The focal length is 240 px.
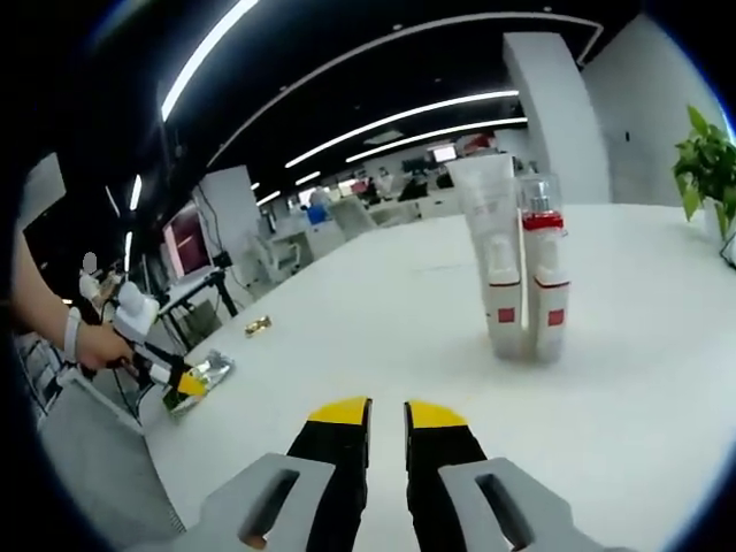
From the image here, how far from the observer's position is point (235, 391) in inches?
10.71

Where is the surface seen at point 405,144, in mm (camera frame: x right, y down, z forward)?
(461, -3071, 4516)

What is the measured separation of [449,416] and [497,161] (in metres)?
0.195

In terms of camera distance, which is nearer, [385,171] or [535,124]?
[535,124]

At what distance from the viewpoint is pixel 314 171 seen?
16.239ft

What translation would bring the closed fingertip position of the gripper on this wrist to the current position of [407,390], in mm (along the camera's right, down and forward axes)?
(12, 42, 90)

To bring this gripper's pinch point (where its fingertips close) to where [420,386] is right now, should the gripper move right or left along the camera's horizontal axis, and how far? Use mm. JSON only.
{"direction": "right", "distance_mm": 24}

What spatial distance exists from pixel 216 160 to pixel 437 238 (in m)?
4.524

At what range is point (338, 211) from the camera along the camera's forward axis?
6.524ft

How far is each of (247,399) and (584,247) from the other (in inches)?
25.34

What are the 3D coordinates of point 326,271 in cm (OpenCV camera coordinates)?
(-17.0, -4.9, 70.4)

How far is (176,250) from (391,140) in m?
4.958

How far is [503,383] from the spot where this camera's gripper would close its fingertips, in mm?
117

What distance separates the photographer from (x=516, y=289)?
177 millimetres

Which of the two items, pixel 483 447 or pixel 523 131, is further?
pixel 523 131

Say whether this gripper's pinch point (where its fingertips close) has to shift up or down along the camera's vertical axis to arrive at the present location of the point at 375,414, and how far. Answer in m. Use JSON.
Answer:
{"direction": "down", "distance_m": 0.059}

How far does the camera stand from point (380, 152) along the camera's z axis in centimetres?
475.0

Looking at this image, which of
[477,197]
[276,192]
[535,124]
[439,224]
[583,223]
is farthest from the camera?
[276,192]

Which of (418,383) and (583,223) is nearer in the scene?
(418,383)

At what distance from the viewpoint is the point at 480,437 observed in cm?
14.8

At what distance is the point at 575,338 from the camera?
19.5cm

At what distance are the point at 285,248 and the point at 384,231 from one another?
2103mm

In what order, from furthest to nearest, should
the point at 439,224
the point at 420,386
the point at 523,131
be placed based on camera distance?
the point at 523,131 > the point at 439,224 > the point at 420,386

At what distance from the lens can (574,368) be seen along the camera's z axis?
16.5cm

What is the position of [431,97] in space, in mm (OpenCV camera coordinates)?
(860, -3427, 3298)

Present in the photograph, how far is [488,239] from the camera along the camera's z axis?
19.3 centimetres

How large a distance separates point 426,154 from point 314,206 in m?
2.956
